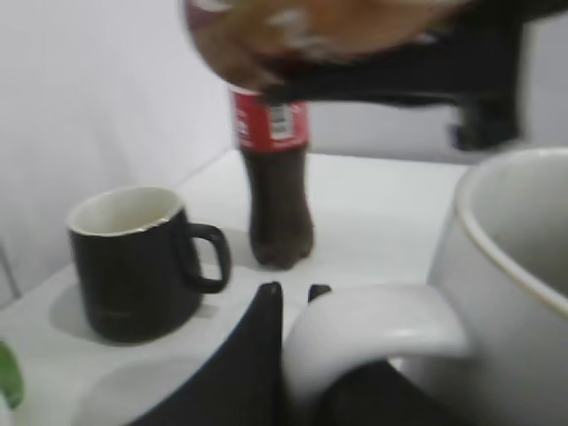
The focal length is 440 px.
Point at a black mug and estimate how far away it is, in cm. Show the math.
Position in the image: (145, 286)
Edges: (79, 276), (227, 245)
Span in the image = sqrt((227 - 79)^2 + (276 - 245)^2) = 151 px
True span ≈ 10.3 cm
Depth = focal length * true span / span in the image = 440 * 10.3 / 151 = 30.0 cm
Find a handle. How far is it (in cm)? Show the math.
Position in the image: (350, 328)
Edges: (283, 367), (448, 305)
Span in the image = sqrt((448 - 283)^2 + (367 - 305)^2) = 176 px
True span ≈ 3.0 cm
Depth = focal length * true span / span in the image = 440 * 3.0 / 176 = 7.5 cm
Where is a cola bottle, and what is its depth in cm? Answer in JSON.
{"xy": [272, 133], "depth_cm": 33.5}
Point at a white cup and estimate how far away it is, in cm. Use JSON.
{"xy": [477, 335], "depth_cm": 7.0}
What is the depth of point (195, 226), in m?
0.315
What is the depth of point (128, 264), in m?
0.291
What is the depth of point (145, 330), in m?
0.308
